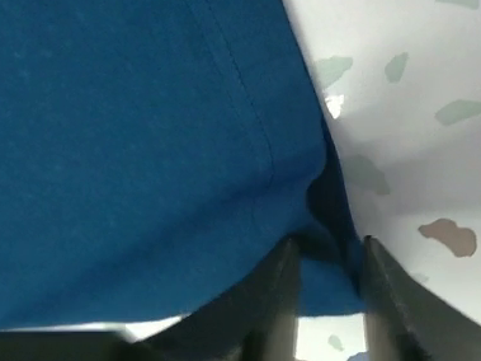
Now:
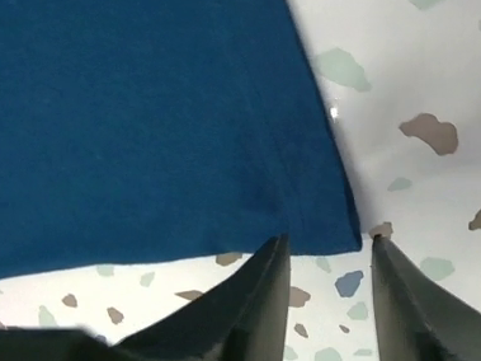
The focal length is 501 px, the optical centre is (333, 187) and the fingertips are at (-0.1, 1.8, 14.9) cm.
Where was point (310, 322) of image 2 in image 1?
out of view
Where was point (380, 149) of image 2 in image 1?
[398, 247]
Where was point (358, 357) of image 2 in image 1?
out of view
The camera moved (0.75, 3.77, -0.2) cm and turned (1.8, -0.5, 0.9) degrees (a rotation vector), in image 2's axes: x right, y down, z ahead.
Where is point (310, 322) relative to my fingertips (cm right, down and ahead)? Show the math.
Same point in image 1: out of view, so can't triangulate
Estimated depth ≈ 21.6 cm
Right of the camera = (x - centre x) × depth / focal length = (310 - 333) × 21.6 / 501 = -1.0 cm
Down from the camera = (y - centre y) × depth / focal length = (322 - 187) × 21.6 / 501 = 5.8 cm
From the fingertips = (right, down, depth) - fingertips = (-1.0, 5.8, 21.6) - (-0.1, 1.8, 14.9) = (-0.9, 4.0, 6.7) cm
If I closed now, would that point be between the fingertips? no
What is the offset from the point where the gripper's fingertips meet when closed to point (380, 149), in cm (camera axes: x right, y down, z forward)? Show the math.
Same point in image 1: (398, 247)
Lens distortion: small
Corrected for the turn = (398, 247) rotated by (-1.8, 0.5, -0.9) degrees = (404, 262)
Parallax in y = 262 - 149 = 113 px
Pixels from centre = 262 - 187 = 75 px
Depth = (focal length × move down - pixels from centre × move ahead) / parallax = (501 × 3.77 - 75 × (-0.2)) / 113 = (1888.77 - (-15)) / 113 = 1903.77 / 113 = 16.8 cm
Right of the camera = (x - centre x) × depth / focal length = (380 - 333) × 16.8 / 501 = 1.6 cm
Down from the camera = (y - centre y) × depth / focal length = (149 - 187) × 16.8 / 501 = -1.3 cm
From the fingertips = (right, down, depth) - fingertips = (1.6, -1.3, 16.8) - (-0.1, 1.8, 14.9) = (1.7, -3.1, 1.9) cm
If I closed now, would that point be between the fingertips? no
